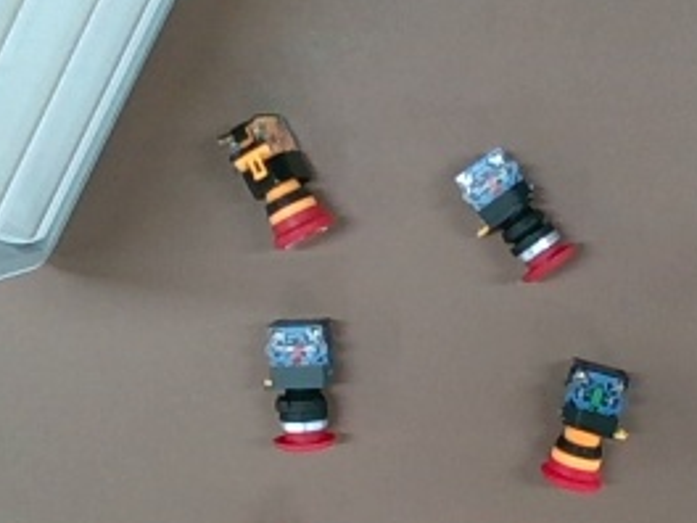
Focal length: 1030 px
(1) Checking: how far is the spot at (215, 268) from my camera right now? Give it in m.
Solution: About 0.651 meters.
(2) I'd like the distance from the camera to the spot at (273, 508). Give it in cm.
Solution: About 66.6 centimeters.
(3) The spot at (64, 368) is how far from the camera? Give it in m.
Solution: About 0.674 meters.
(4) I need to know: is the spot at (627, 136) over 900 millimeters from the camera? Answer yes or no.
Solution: No.
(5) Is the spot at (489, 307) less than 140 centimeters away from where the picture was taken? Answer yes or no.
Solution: Yes.
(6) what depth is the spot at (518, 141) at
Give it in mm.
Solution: About 614 millimeters.
